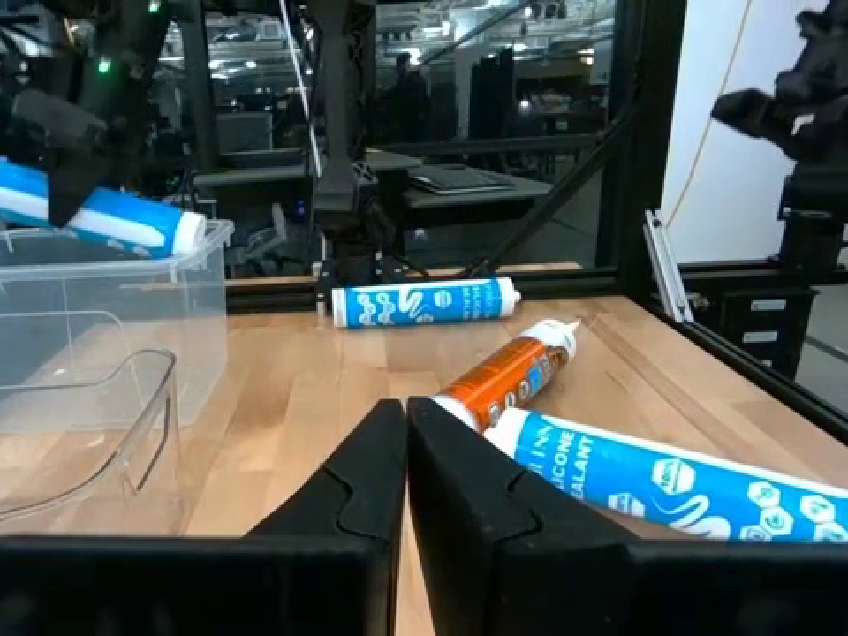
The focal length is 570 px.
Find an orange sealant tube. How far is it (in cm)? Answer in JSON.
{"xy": [509, 378], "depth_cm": 46.8}
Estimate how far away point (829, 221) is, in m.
0.76
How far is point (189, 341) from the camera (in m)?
0.49
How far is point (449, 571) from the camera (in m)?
0.07
